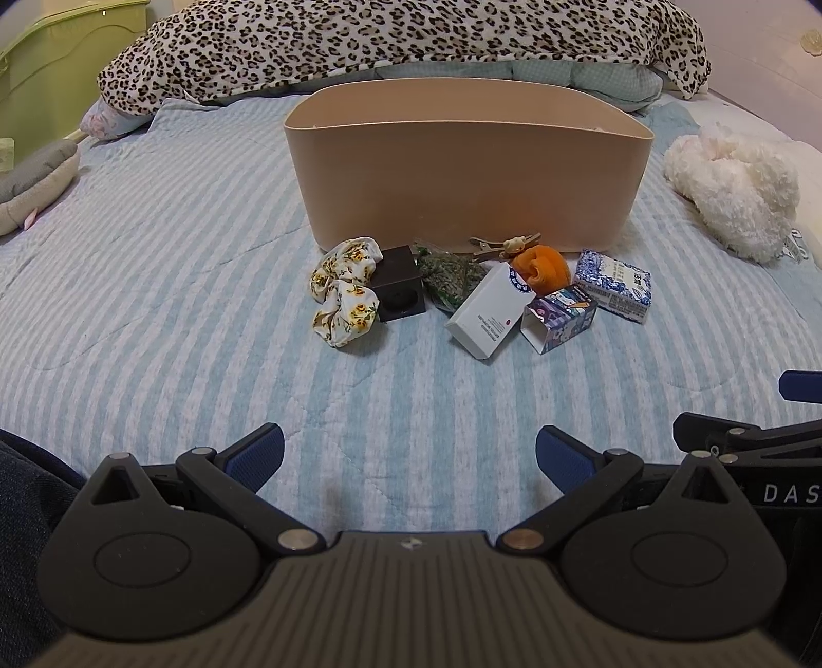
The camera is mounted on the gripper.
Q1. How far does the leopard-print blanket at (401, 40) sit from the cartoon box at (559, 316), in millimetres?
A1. 727

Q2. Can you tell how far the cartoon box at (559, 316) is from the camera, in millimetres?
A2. 231

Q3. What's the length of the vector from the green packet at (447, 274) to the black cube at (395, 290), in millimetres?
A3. 35

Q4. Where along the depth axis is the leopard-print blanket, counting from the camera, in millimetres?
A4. 627

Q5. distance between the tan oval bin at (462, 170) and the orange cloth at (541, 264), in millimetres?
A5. 83

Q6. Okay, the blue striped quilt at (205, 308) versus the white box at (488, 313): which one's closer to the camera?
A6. white box

